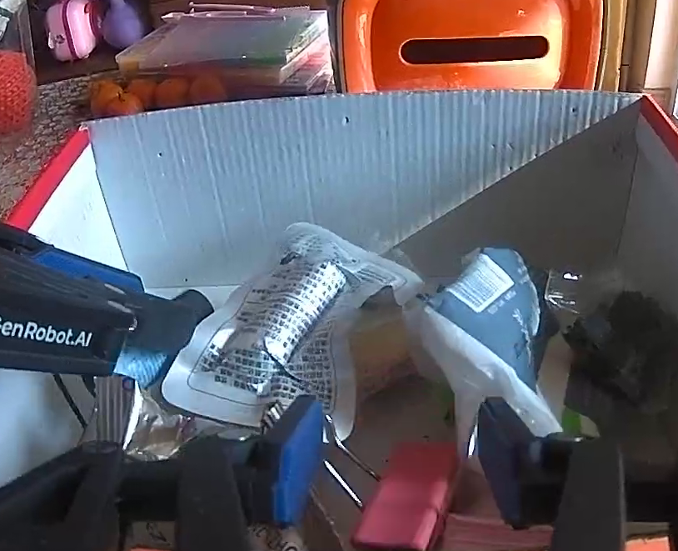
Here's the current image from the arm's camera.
**How far back is point (177, 405) relative to point (32, 334), as seen by the camera in centimeters? Roughly is fine.**
8cm.

**How far is point (168, 134) from where the picture was taken in centimeters? Roughly is fine.**
29cm.

**Camera-wise, point (640, 52) or point (469, 69), which is closer?**
Point (469, 69).

**Let me know the depth of point (124, 57). Report lengths in centimeters. Roughly is fine.**
57cm.

**How far do you reckon point (469, 69) is from point (640, 52) in centimeters? Roughly is fine.**
131cm.

**Checking: how far is point (22, 538) from my camera right now in centimeters? Roughly is fine.**
6cm.

